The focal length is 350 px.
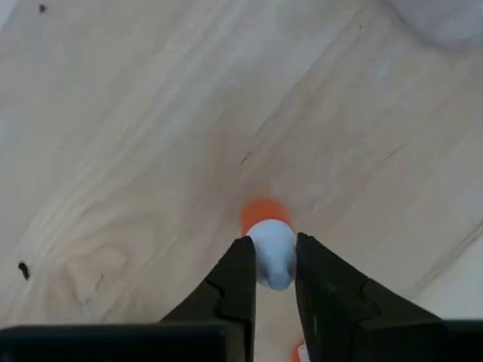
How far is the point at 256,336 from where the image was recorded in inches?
5.96

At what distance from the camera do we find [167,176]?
13.6 centimetres

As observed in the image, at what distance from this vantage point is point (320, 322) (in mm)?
76

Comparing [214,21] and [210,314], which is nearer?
[210,314]

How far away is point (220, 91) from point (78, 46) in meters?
0.054

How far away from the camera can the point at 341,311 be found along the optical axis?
0.064 metres

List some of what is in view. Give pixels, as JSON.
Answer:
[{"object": "orange bottle", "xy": [267, 216]}]

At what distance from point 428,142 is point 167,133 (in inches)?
4.04

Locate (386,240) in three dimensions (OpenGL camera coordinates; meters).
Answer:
(0.061, -0.025, -0.145)

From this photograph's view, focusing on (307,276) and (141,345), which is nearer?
(141,345)

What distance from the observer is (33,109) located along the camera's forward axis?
12.9cm

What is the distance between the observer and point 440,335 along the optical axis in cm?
3.7

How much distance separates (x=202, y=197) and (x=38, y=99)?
0.235ft

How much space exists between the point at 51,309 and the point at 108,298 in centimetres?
2.6

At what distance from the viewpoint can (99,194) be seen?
5.38 inches

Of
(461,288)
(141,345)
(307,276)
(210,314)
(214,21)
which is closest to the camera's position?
(141,345)

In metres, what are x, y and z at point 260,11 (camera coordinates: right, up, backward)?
(0.007, 0.061, -0.125)

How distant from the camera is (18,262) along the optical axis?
141 mm
